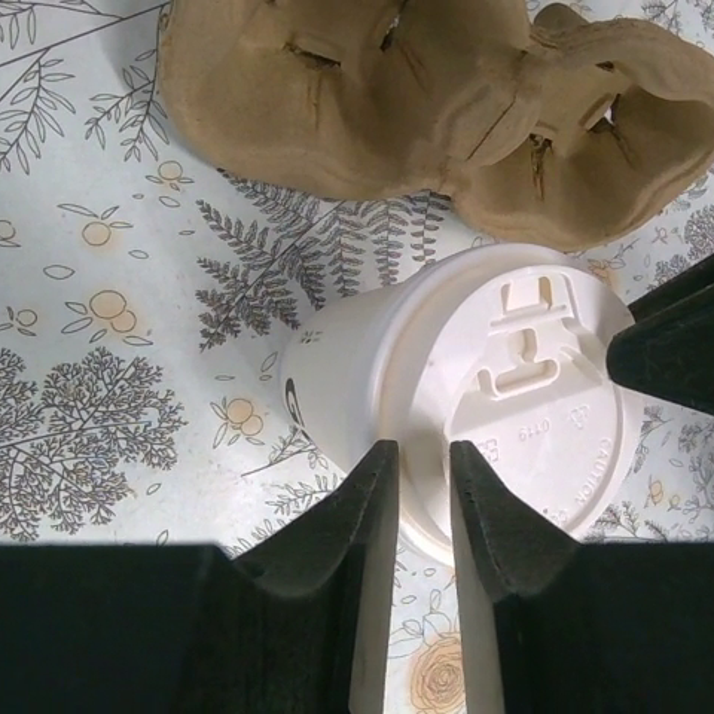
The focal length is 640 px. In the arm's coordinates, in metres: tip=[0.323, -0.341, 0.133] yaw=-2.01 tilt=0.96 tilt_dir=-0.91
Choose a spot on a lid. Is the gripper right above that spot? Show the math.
Lid: pixel (513, 393)
Spot straight below the gripper: (422, 443)
Offset right in the picture: about 0.026 m
Offset up in the picture: about 0.010 m
Picture right, in the arm's axes = (cos(yaw), sin(yaw)) = (cos(-2.01), sin(-2.01)) = (-0.425, -0.905)
Picture up, in the arm's axes = (-sin(yaw), cos(yaw)) = (0.905, -0.425)
Move = offset right * picture right + offset up * picture up = 0.026 * (-0.425, -0.905) + 0.010 * (0.905, -0.425) = (-0.002, -0.028) m
Target = tip + move = (0.323, -0.341) + (-0.002, -0.028) = (0.321, -0.369) m
Distance to move = sqrt((-0.002)^2 + (-0.028)^2) = 0.028 m
Lined up (within 0.02 m)? 0.028 >= 0.02, so no
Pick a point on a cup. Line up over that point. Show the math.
Cup: pixel (448, 357)
Spot straight below the gripper: (422, 443)
Offset right in the picture: about 0.005 m
Offset up in the picture: about 0.020 m
Picture right, in the arm's axes = (cos(yaw), sin(yaw)) = (cos(-2.01), sin(-2.01)) = (-0.425, -0.905)
Picture up, in the arm's axes = (-sin(yaw), cos(yaw)) = (0.905, -0.425)
Move = offset right * picture right + offset up * picture up = 0.005 * (-0.425, -0.905) + 0.020 * (0.905, -0.425) = (0.016, -0.013) m
Target = tip + move = (0.323, -0.341) + (0.016, -0.013) = (0.339, -0.354) m
Distance to move = sqrt(0.016^2 + (-0.013)^2) = 0.021 m
Already lined up (within 0.02 m)? 0.021 >= 0.02, so no
